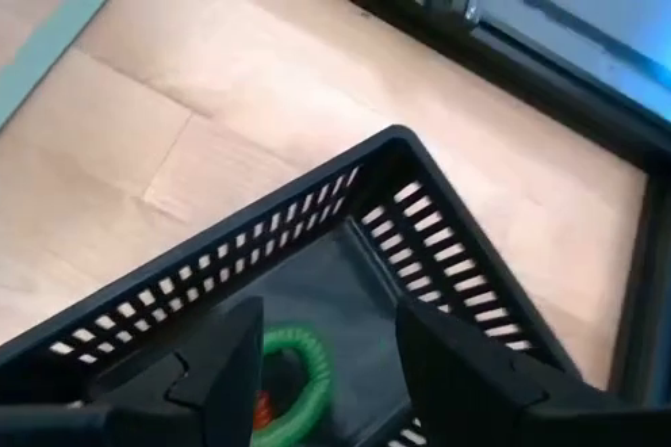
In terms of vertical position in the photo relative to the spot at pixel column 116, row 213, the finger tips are further down.
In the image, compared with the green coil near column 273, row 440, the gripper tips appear higher.
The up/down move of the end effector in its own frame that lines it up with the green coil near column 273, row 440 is 64 mm down.
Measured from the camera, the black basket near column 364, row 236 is 196 mm away.
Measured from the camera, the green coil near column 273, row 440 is 155 mm away.
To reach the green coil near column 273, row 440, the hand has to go left.
